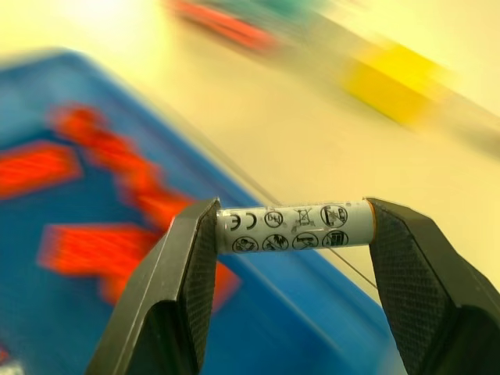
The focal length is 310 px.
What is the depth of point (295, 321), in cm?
20.3
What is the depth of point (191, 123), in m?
0.303
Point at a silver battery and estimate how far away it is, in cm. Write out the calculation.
Pixel: (259, 230)
Opposite edges: (217, 232), (374, 222)
Span in pixels = √((374 - 217)² + (232 - 222)²) = 157 px
Actual span ≈ 4.6 cm
Depth = focal length × actual span / span in pixels = 310 × 4.6 / 157 = 9.1 cm
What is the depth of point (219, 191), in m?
0.253
